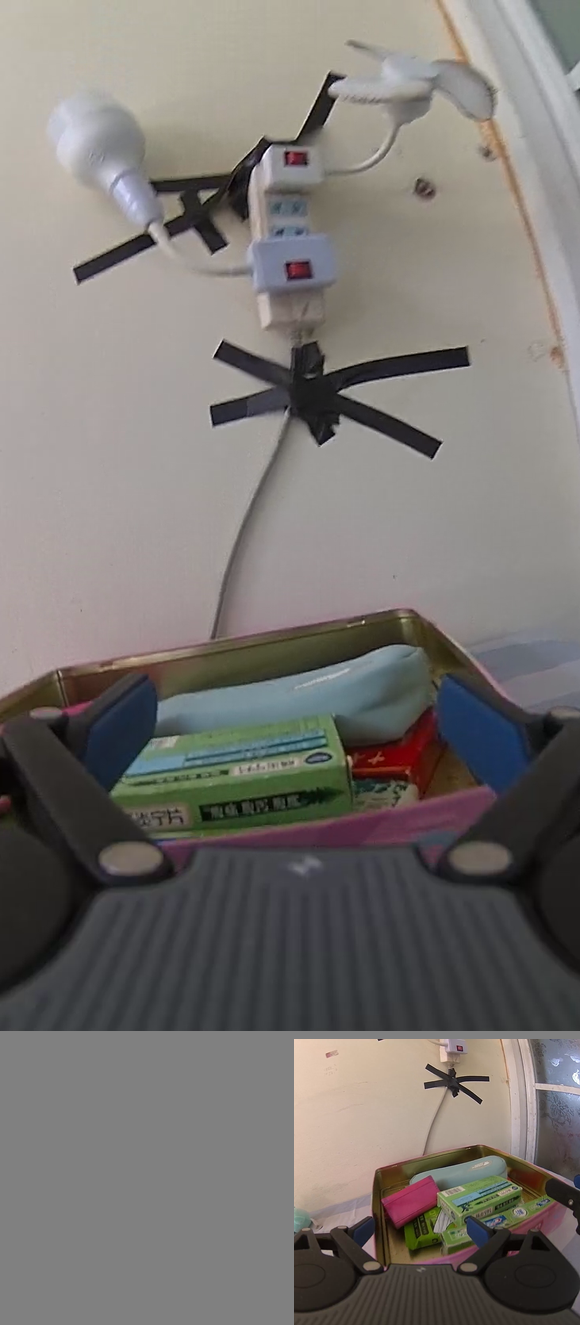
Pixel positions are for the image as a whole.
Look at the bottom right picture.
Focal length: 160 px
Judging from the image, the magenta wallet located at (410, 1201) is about 9.5 cm long.
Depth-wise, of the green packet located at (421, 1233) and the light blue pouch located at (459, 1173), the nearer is the green packet.
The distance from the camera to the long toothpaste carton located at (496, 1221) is 18.6 cm.
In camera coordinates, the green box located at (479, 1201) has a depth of 21.2 cm.
